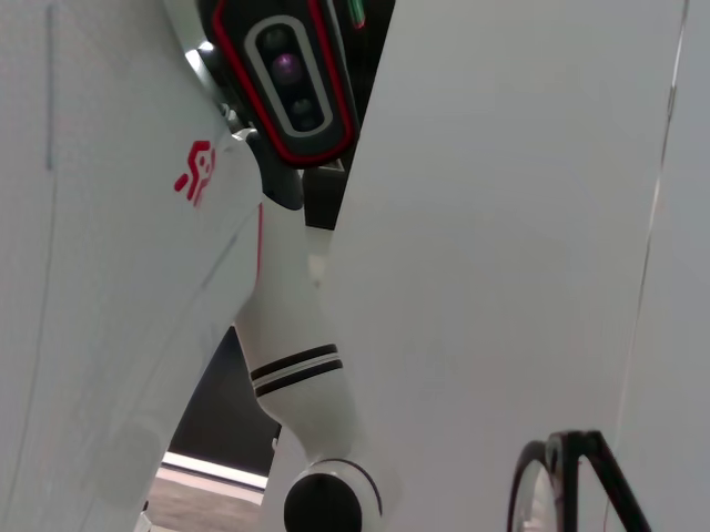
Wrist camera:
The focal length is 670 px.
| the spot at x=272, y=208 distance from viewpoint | 45.6 centimetres |
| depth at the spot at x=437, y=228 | 78.8 centimetres |
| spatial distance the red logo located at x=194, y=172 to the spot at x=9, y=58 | 10.1 centimetres |
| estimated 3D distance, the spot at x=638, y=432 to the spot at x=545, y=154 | 32.6 centimetres |
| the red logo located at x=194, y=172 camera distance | 28.4 centimetres |
